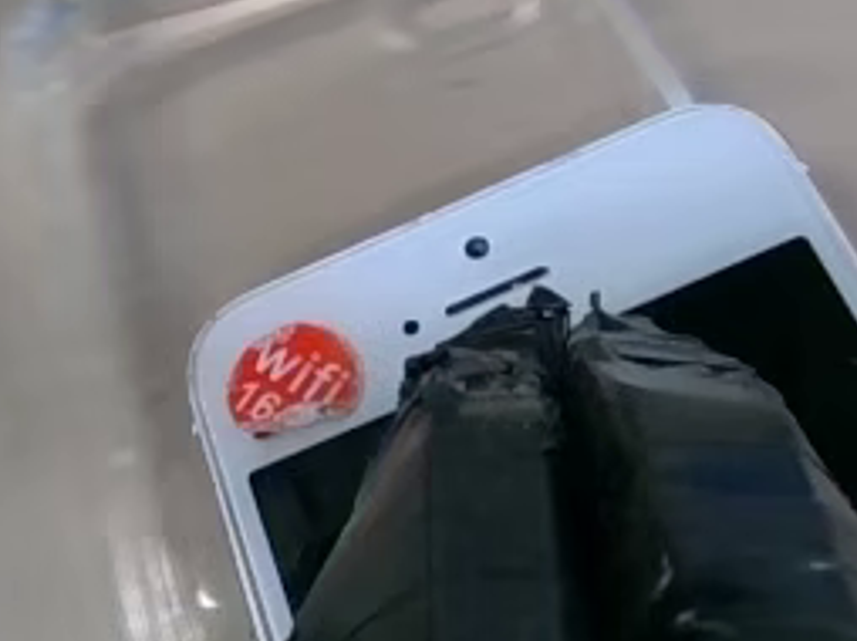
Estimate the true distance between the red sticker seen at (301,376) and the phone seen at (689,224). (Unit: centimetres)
3.8 cm
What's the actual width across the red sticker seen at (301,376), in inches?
0.5 in
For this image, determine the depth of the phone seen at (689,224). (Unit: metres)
0.122 m
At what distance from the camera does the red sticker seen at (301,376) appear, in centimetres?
12.1 cm
